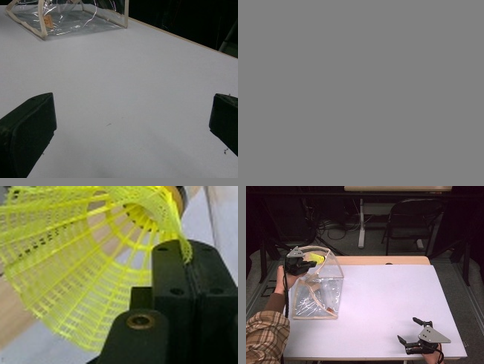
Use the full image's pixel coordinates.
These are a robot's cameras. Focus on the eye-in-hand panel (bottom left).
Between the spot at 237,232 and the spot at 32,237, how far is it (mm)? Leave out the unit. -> 228
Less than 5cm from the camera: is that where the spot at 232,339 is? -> no
